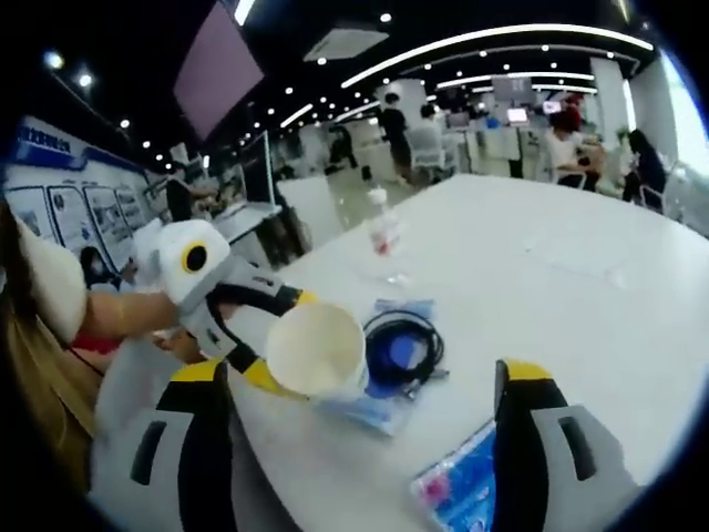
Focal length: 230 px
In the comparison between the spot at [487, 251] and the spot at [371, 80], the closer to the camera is the spot at [487, 251].
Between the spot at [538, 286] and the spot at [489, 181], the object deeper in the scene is the spot at [489, 181].
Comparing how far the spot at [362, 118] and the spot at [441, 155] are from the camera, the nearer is the spot at [441, 155].
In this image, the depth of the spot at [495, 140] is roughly 357 cm.
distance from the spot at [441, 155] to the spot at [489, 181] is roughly 194 cm
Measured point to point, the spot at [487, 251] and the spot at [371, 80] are 509 cm apart.
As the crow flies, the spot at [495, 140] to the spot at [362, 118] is 278 cm.
